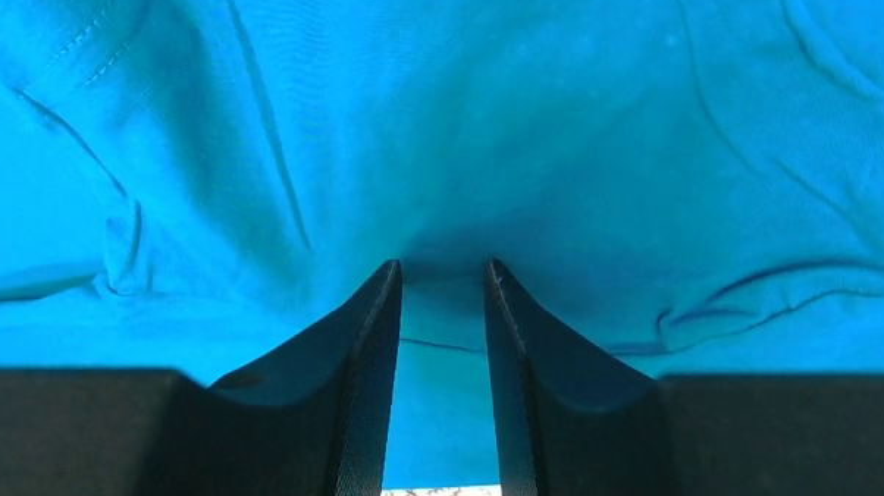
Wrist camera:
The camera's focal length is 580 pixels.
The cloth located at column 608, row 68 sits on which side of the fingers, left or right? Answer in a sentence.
The lateral correction needed for the cloth located at column 608, row 68 is to the right.

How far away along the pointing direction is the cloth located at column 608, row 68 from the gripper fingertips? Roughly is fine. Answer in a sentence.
The axial distance from the jaws to the cloth located at column 608, row 68 is 2 cm.

